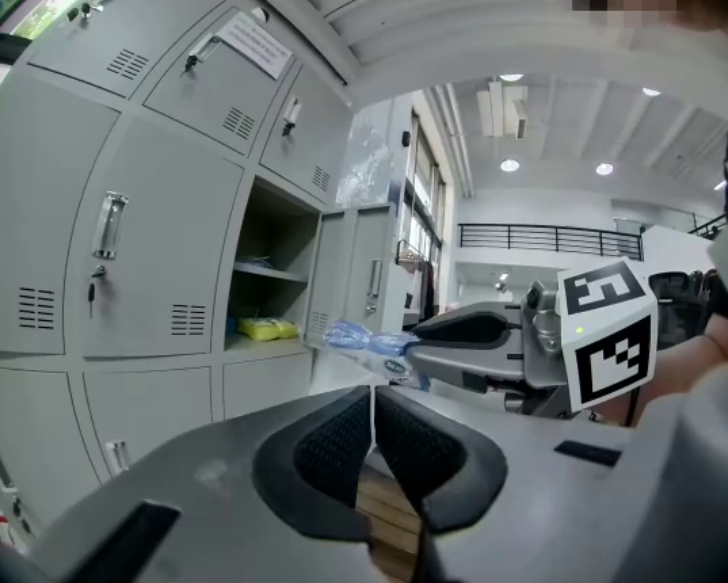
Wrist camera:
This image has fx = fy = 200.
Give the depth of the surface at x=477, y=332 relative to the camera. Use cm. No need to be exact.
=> 19 centimetres
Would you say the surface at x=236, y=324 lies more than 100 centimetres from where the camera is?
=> no
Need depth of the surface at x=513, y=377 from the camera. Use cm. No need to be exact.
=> 12 centimetres
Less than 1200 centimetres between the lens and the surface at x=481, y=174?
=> yes
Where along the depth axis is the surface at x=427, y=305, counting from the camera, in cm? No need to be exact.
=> 238 centimetres
